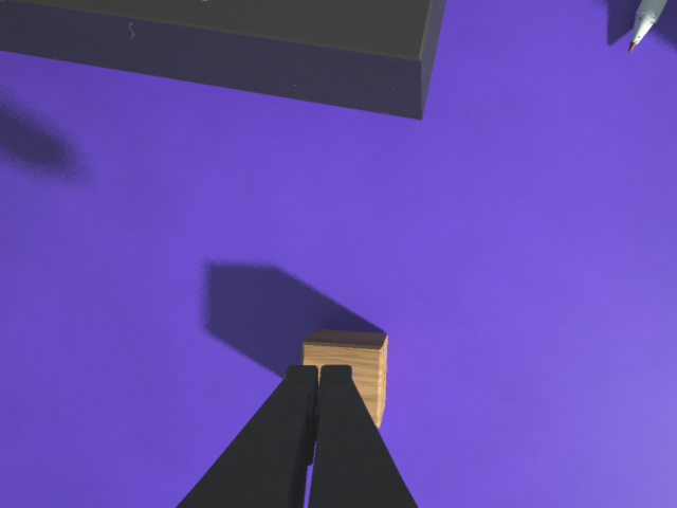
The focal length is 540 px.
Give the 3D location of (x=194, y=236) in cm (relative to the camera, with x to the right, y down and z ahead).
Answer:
(-6.7, -0.8, 25.1)

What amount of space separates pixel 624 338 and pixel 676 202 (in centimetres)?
5.9

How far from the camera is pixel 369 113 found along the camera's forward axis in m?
0.237

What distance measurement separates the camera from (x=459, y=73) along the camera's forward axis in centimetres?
23.0

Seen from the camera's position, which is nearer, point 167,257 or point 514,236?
point 514,236

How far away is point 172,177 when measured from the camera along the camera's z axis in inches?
9.93

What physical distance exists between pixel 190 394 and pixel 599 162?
0.208 meters

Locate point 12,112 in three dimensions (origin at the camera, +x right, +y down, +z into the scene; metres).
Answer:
(-0.160, -0.069, 0.264)

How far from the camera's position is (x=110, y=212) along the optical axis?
258mm

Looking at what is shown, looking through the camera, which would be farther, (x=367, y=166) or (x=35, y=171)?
(x=35, y=171)

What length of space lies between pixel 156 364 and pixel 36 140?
0.124 metres

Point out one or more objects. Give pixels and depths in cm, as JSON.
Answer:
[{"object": "cube", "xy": [355, 355], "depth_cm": 20.8}]

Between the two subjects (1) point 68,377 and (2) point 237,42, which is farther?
(1) point 68,377

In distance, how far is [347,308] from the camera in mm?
241

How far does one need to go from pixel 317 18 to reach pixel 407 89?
0.143 ft

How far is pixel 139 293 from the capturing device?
10.09 inches

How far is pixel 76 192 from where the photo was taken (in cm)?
26.0

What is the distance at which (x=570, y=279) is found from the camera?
8.88 inches
